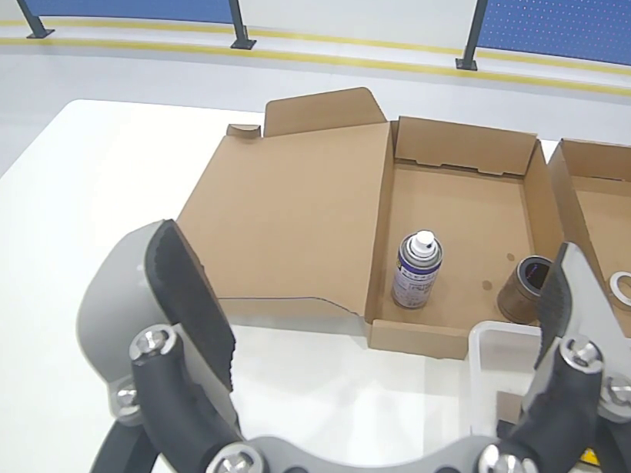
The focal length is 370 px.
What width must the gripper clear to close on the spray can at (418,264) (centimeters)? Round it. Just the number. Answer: 4
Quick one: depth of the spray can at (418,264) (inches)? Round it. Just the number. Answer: 14
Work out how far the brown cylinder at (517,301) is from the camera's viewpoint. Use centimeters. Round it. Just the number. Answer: 40
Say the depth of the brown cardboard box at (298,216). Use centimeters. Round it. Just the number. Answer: 45
